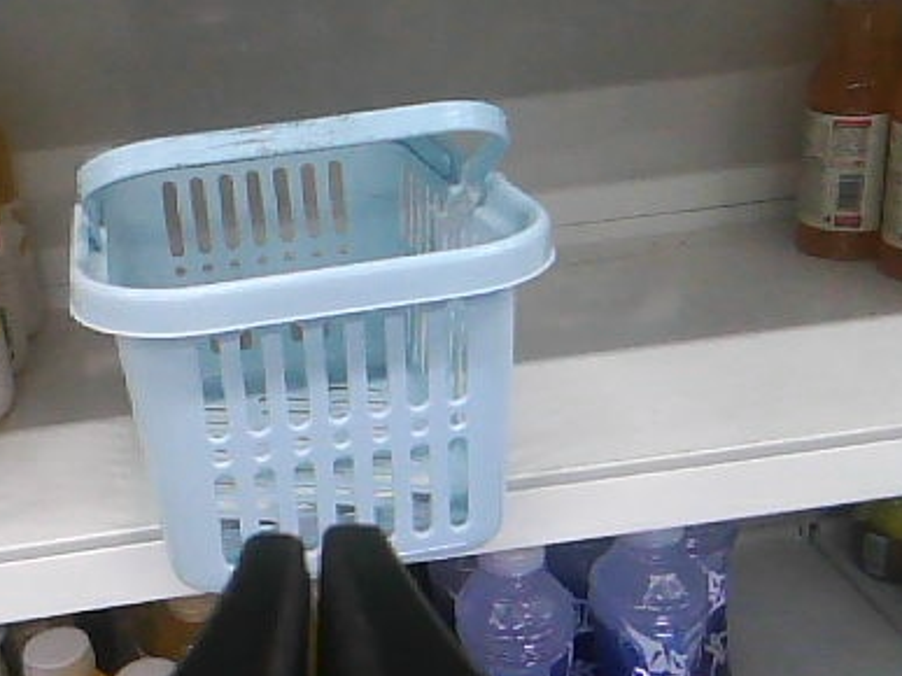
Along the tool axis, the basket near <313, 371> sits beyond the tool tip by 31.6 centimetres.
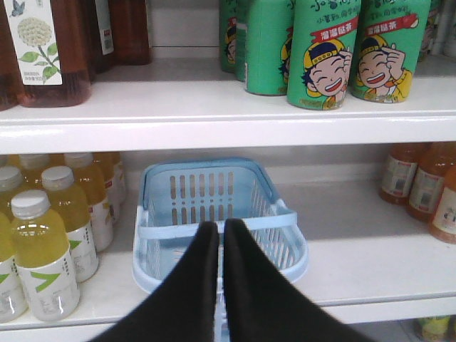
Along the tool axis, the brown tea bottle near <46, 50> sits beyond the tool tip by 28.0 centimetres.
